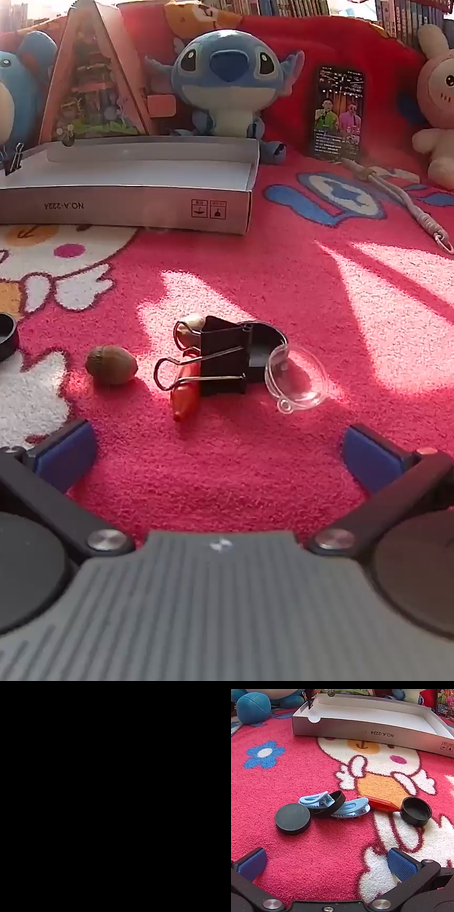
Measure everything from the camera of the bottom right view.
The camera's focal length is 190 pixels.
Would the black disc at pixel 292,819 go between two walls 5 cm apart? Yes or no?
Answer:
Yes
Tell me the distance between the black disc at pixel 292,819 and the shallow white cardboard box at pixel 375,730. I need it in centimetres.
Answer:
19.5 cm
Is the shallow white cardboard box at pixel 375,730 farther from the camera than the black disc at pixel 292,819, or is it the other way around?
Answer:
The shallow white cardboard box
distance from camera to the black cap at pixel 416,811, in centimetres?
Answer:
17.6 cm
